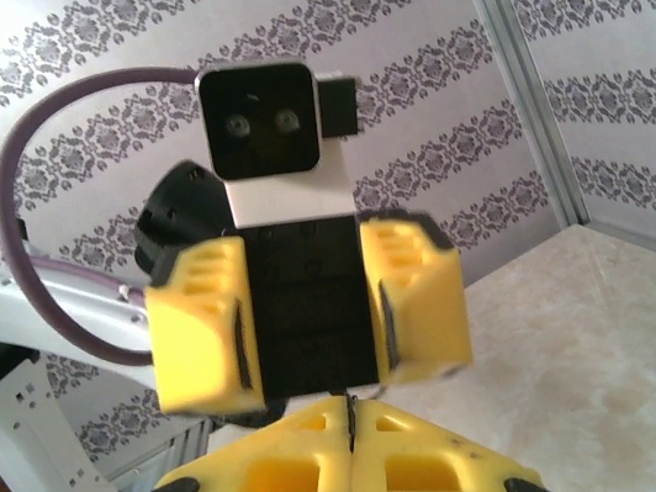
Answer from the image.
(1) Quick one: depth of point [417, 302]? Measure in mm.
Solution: Depth: 117 mm.
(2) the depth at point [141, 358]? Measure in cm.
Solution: Roughly 27.9 cm from the viewpoint.
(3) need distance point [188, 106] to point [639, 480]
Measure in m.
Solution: Straight line: 0.695 m.
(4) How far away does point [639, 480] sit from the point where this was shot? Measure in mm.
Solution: Estimated at 392 mm.
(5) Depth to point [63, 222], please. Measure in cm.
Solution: Point [63, 222] sits about 73.8 cm away.
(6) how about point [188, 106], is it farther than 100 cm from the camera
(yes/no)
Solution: No
